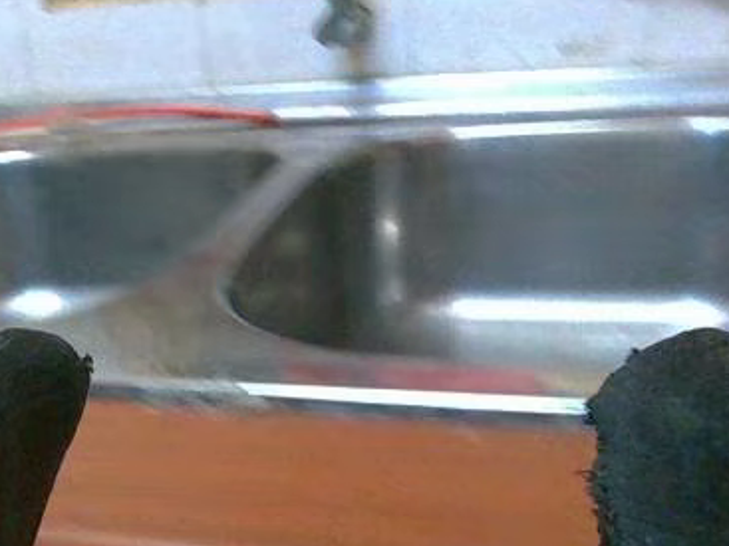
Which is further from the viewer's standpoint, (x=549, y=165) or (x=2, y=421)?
(x=549, y=165)

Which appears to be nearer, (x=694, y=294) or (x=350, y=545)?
(x=350, y=545)

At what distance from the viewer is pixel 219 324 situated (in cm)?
29.4

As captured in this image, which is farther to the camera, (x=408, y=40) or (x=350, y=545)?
(x=408, y=40)

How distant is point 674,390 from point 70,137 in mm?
690

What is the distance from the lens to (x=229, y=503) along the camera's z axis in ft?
0.630

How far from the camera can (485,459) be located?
207mm

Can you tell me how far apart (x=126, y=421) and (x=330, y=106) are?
0.485m

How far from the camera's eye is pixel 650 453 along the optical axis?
0.292 feet

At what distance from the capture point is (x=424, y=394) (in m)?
0.235

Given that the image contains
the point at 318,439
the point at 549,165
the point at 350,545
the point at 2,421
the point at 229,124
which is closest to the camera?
the point at 2,421

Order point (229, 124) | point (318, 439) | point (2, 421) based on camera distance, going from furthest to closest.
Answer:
1. point (229, 124)
2. point (318, 439)
3. point (2, 421)

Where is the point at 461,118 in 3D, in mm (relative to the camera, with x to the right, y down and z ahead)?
(73, -119, 633)

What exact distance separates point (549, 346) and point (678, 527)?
1.690ft

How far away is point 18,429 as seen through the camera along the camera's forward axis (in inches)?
3.17

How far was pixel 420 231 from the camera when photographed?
0.609 meters

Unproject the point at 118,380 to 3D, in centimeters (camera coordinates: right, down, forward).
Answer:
(-8.1, 3.5, 25.5)

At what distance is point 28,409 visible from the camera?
0.084m

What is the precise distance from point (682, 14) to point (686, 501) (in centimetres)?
62.9

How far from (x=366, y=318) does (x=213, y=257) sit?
0.229m

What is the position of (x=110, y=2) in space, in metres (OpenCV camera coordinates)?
(-0.235, -0.249, 0.723)

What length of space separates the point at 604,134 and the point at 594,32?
11.5 cm

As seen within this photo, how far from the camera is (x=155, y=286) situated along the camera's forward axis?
33.5 centimetres
